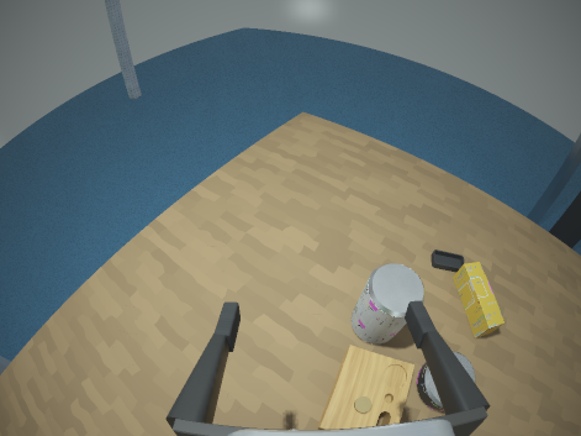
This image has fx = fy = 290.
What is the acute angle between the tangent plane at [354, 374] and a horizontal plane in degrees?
0

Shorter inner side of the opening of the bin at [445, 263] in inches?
1

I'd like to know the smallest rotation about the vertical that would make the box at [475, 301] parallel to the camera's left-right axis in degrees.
85

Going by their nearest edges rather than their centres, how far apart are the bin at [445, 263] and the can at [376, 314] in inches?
5

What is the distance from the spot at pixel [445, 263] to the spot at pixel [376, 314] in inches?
9

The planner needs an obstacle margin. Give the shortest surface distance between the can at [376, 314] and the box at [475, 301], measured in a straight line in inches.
5

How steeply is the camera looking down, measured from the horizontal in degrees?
48

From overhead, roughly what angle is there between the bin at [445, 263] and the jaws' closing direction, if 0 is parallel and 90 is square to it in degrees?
13

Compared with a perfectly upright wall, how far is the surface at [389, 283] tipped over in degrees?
90

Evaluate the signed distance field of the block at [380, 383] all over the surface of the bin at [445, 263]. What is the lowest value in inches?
8

